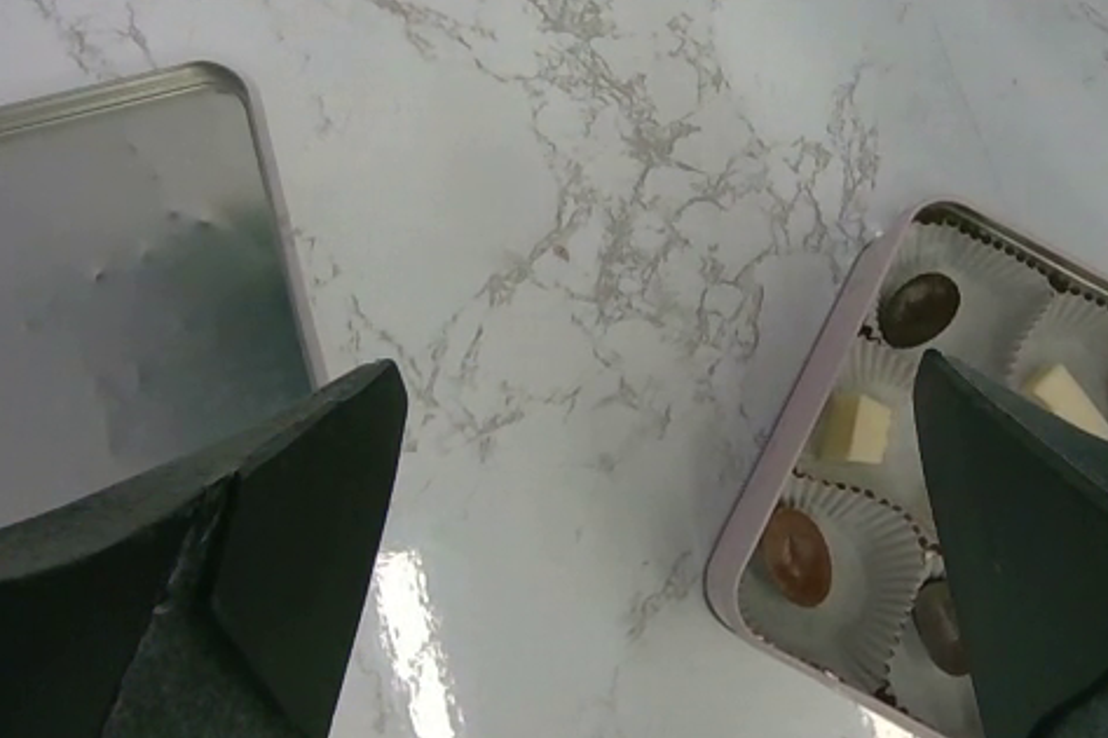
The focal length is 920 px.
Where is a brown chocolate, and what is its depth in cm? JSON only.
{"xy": [919, 310], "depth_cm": 37.5}
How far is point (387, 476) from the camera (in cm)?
14.1
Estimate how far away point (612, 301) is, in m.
0.39
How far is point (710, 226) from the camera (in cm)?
39.9
